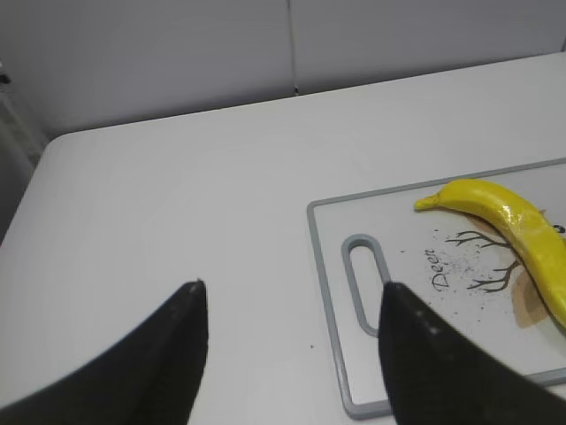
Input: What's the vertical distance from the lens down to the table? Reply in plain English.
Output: The camera is 379 mm above the table.
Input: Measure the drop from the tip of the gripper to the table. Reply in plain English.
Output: The fingertips are 269 mm off the table.
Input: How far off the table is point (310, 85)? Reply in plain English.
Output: Point (310, 85) is 0 mm above the table.
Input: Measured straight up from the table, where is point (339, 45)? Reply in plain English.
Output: Measured up from the table, point (339, 45) is at 58 mm.
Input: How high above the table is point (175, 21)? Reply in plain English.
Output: Measured up from the table, point (175, 21) is at 132 mm.
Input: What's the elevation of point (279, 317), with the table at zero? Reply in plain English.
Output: Relative to the table, the height of point (279, 317) is 0 mm.
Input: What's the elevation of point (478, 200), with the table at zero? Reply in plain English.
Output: Point (478, 200) is 33 mm above the table.
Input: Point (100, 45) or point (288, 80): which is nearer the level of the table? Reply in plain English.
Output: Of point (100, 45) and point (288, 80), point (288, 80) is lower.
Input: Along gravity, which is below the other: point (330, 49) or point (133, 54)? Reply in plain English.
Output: The one that's lower is point (330, 49).
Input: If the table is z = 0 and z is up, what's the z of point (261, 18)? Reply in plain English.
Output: Measured up from the table, point (261, 18) is at 115 mm.
